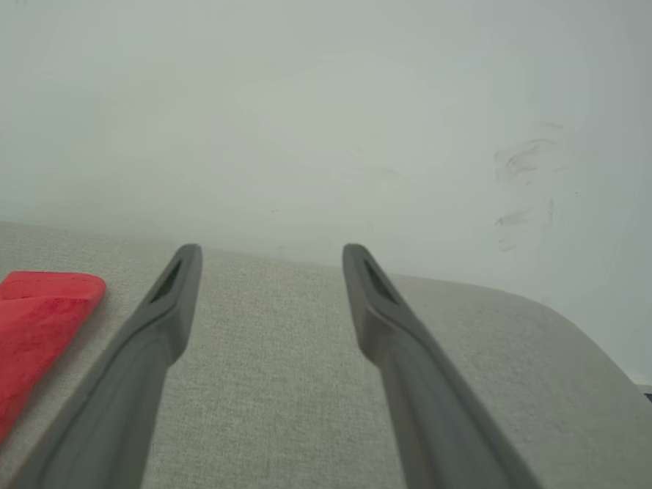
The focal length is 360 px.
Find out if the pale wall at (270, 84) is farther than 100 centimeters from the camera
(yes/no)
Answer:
no
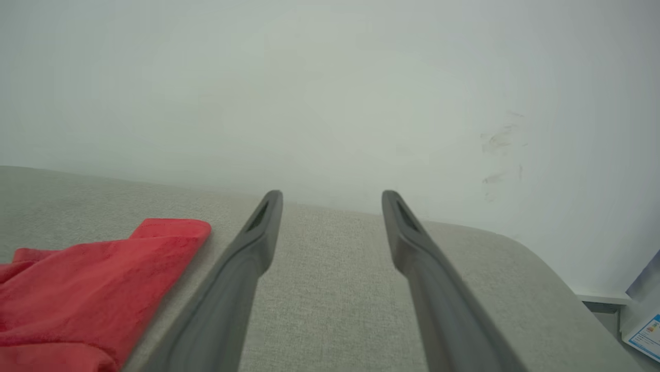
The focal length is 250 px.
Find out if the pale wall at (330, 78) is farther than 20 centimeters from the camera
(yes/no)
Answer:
yes
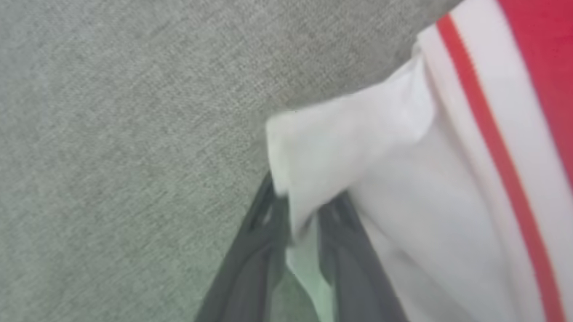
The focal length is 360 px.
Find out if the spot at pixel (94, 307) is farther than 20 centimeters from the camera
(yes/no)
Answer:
no
